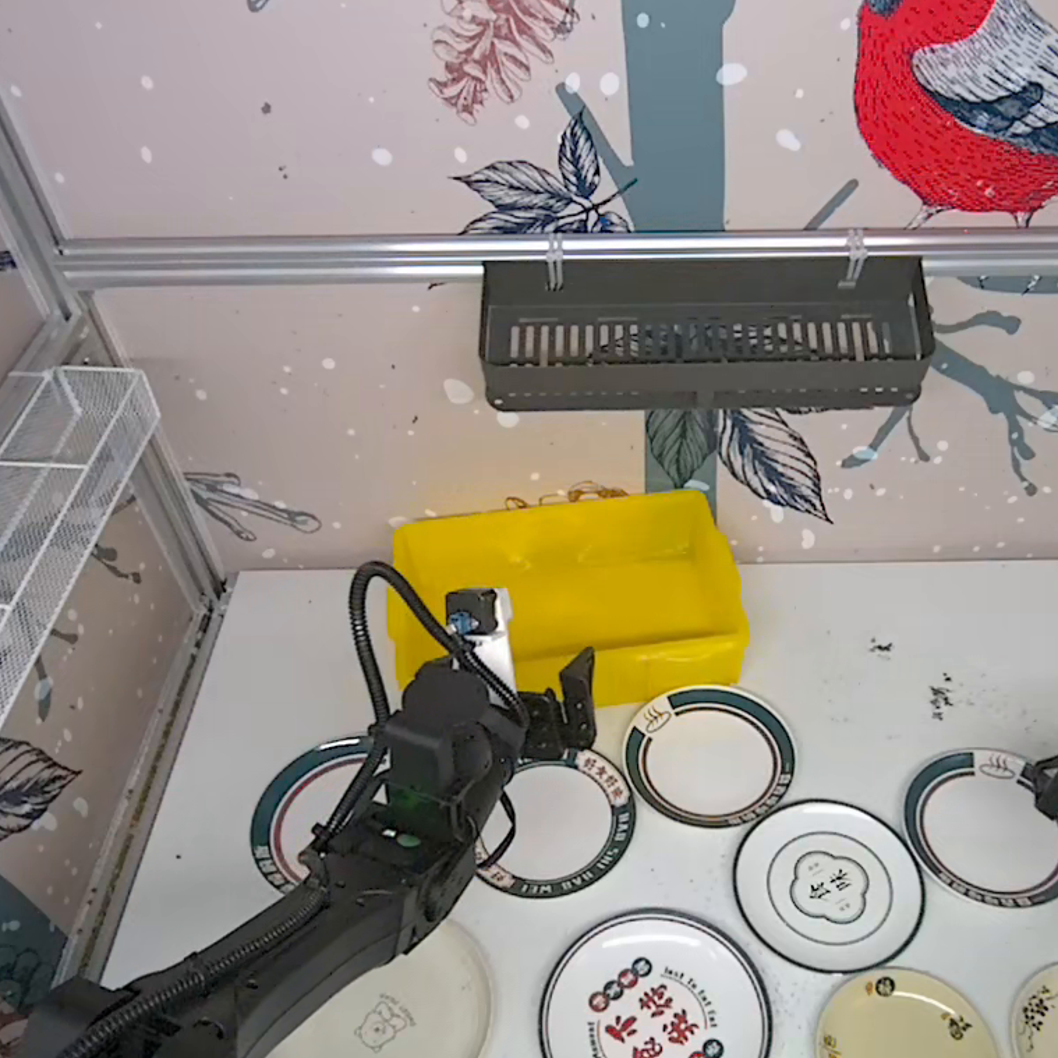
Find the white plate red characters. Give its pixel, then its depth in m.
(655, 1025), 0.880 m
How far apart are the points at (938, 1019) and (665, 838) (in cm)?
29.6
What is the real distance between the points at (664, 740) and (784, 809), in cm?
15.2
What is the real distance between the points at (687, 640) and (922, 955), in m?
0.379
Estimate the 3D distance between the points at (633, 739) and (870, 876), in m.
0.278
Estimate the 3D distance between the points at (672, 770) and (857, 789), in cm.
19.2
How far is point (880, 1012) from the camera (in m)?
0.885
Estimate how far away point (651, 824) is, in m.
1.008
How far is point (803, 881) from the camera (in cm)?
97.2
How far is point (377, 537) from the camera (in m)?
1.256
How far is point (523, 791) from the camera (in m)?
1.041
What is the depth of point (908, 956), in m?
0.917
